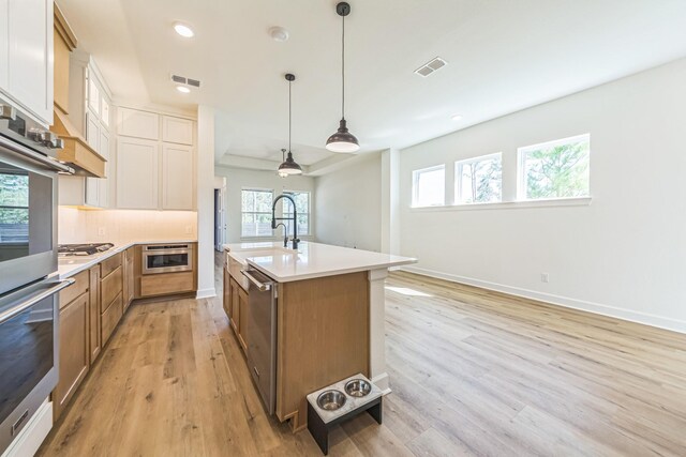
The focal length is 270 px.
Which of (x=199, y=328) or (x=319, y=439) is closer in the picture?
(x=319, y=439)

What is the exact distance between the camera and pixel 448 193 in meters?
5.17

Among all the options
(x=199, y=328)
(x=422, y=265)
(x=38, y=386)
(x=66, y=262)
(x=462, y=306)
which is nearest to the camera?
(x=38, y=386)

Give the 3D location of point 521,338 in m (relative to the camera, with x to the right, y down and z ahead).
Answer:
(1.80, 1.11, 2.68)

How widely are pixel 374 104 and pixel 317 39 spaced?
1598 mm

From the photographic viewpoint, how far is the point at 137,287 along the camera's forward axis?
359cm

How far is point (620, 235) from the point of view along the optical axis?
3.21 meters

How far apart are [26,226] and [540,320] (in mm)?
4388

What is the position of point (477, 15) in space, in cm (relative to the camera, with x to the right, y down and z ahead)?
(114, -180, 224)

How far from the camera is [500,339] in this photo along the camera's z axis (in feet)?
8.70

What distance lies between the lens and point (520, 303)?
3785mm

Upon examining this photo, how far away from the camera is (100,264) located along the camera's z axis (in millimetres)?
2172

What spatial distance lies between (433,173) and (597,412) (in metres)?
4.61

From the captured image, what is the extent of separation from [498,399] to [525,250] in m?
2.97

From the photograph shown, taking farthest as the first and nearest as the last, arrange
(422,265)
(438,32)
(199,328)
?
(422,265) → (199,328) → (438,32)

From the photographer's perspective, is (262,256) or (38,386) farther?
(262,256)

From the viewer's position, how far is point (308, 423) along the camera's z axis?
1509 mm

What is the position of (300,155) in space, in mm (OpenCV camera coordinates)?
(-1237, -2129, 7742)

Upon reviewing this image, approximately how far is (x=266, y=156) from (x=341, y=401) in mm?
7520

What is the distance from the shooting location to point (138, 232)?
4051 millimetres

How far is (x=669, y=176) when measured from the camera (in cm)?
289

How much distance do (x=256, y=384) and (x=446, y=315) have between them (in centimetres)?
241

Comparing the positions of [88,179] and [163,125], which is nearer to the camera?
[88,179]
